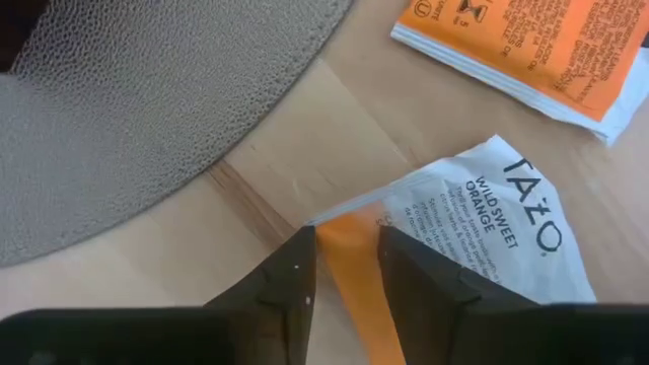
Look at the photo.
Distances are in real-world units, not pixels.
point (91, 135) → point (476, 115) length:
4in.
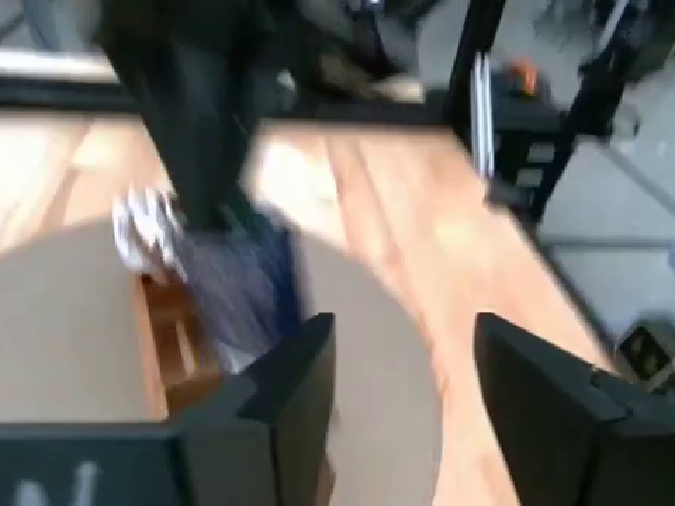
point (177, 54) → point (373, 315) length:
11in.
